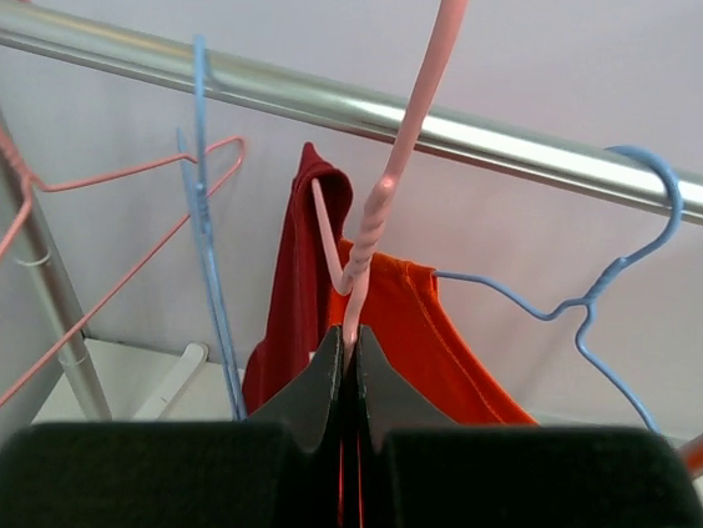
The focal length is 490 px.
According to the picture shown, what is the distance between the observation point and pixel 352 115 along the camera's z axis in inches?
8.18

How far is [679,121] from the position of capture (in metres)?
0.409

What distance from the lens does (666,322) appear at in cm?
57.9

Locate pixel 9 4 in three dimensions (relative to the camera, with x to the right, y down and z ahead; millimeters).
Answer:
(-148, -112, 214)

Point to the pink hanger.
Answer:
(409, 124)

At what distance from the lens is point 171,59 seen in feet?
0.691

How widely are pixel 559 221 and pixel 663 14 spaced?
7.74 inches

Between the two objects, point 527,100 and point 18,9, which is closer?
point 18,9

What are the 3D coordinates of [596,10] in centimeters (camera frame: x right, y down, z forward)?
(18.2, -18.8, 36.1)

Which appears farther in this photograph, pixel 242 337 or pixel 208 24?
pixel 242 337

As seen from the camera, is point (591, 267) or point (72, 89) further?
point (591, 267)

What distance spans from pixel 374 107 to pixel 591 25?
0.861ft

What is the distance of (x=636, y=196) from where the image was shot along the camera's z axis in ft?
0.672

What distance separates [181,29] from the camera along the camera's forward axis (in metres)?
0.407

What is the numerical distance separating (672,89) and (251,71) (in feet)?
1.180

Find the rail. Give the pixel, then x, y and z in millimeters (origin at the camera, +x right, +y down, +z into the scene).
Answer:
(514, 149), at (68, -48, 205)

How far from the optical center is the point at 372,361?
4.45 inches

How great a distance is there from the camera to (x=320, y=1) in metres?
0.380

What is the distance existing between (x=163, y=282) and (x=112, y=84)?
10.51 inches
